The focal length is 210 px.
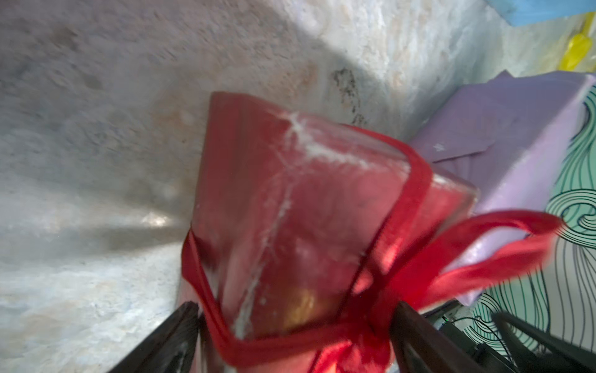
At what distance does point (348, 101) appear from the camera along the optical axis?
148 mm

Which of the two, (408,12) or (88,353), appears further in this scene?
(408,12)

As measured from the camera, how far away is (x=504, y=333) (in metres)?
0.222

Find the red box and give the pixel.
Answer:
(291,210)

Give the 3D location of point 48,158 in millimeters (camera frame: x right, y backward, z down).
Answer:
(-100, -85, -13)

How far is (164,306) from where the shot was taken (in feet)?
0.431

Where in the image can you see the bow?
(452, 258)

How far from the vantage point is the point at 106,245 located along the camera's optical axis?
0.105m

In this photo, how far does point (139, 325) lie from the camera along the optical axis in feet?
0.418

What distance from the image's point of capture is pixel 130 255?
112 mm

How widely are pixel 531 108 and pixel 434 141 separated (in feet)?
0.181

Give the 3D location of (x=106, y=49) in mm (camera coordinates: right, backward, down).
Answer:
(-74, -83, -52)

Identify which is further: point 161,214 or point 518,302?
point 518,302

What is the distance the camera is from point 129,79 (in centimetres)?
8.9

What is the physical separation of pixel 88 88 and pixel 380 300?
0.472 feet

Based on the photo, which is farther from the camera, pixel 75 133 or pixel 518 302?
pixel 518 302

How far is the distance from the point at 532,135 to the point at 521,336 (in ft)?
0.724

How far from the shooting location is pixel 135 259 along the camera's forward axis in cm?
11.4

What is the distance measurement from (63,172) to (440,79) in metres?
0.265
